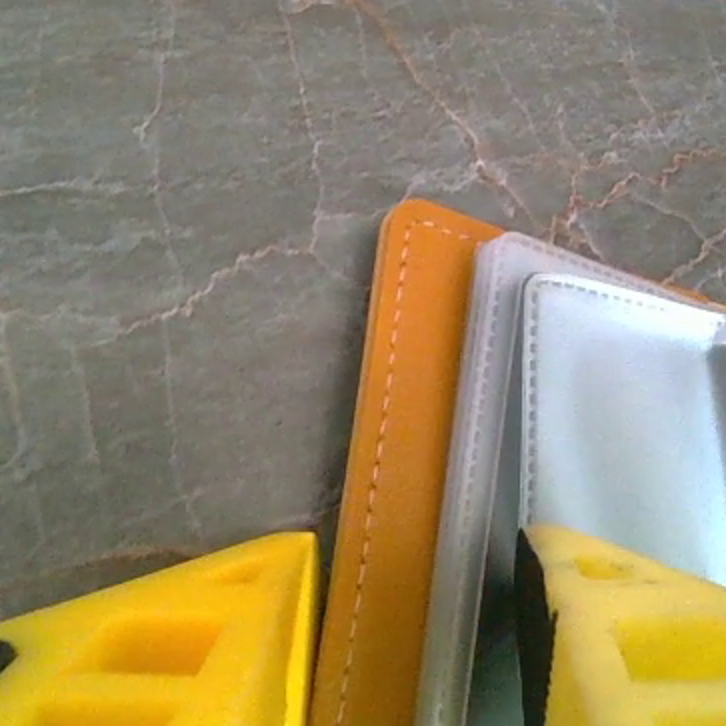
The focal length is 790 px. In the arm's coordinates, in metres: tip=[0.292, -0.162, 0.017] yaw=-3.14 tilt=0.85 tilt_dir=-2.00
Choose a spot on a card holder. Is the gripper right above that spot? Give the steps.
Card holder: at (395, 463)
Spot straight below the gripper: (388, 570)
Offset right in the image ≈ 0.001 m
Offset up in the image ≈ 0.013 m
Image right, in the arm's axes = (cos(yaw), sin(yaw)) = (cos(-3.14), sin(-3.14)) = (-1.000, -0.002)
Image up, in the arm's axes = (-sin(yaw), cos(yaw)) = (0.002, -1.000)
Move = offset right · image right + offset up · image up = 0.001 · (-1.000, -0.002) + 0.013 · (0.002, -1.000) = (-0.001, -0.013) m
Target = tip + move = (0.292, -0.162) + (-0.001, -0.013) = (0.291, -0.175) m
Distance to move = √((-0.001)² + (-0.013)²) = 0.013 m
Lined up (within 0.02 m)? 0.013 < 0.02, so yes
